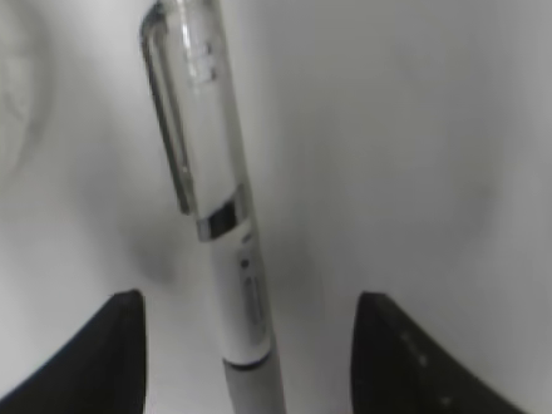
**Question:** Compute the depth of the grey pen near (215,233) in camera coordinates.
**Answer:** about 0.132 m

**Question:** How far from the camera would you say point (275,349) is?
**Answer:** about 0.153 m

**Question:** Depth estimate for point (197,142), please.
**Answer:** about 0.123 m

**Question:** Using depth, how far is point (242,5) from the grey pen near (215,233)?
**Answer:** about 0.048 m

**Question:** Camera distance of point (425,358)?
**Answer:** about 0.094 m

**Question:** At what distance from the camera does point (237,79) appear?
**Answer:** about 0.126 m

**Question:** Looking at this photo, what's the depth of point (354,228)?
**Answer:** about 0.141 m

**Question:** What's the range from the camera to point (520,21)?
**Answer:** about 0.122 m

